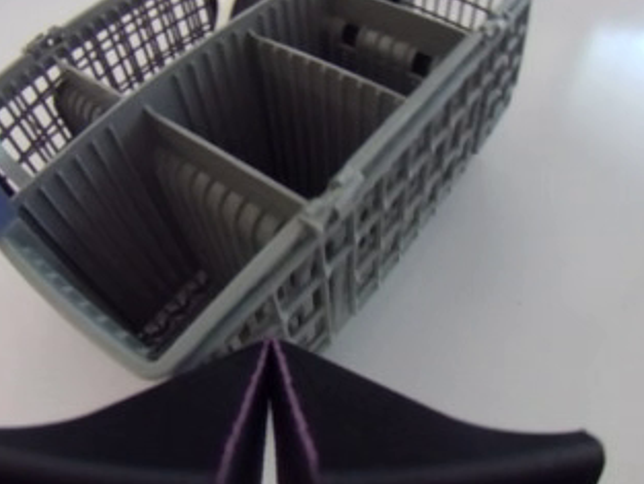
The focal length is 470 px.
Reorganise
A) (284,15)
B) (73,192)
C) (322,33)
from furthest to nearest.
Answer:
(322,33)
(284,15)
(73,192)

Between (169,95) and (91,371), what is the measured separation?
143mm

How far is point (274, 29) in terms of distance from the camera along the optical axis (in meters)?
0.189

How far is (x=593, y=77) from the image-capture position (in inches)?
12.40

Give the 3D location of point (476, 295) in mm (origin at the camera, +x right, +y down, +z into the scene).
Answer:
(78, 26, 224)

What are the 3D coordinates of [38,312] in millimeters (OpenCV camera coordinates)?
(-157, 39, 223)

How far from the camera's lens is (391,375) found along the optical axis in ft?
0.672

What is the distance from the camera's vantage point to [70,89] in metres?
0.172

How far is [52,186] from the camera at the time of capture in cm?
13.1

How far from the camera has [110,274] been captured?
164 millimetres

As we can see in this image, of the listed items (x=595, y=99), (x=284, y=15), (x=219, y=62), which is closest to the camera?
(x=219, y=62)

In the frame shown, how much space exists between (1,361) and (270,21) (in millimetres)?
225

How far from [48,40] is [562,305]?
282 millimetres

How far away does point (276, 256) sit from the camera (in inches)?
4.39

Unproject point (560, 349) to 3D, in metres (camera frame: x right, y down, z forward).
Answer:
(0.120, 0.053, 0.208)

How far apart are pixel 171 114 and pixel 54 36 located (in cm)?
8.5

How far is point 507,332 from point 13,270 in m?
0.279

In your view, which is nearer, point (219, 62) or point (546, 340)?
point (219, 62)

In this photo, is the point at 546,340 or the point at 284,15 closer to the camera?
the point at 284,15

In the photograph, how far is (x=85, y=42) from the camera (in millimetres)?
185

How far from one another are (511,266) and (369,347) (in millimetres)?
88

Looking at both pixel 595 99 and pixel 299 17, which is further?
pixel 595 99

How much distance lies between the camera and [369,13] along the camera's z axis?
19.8 cm
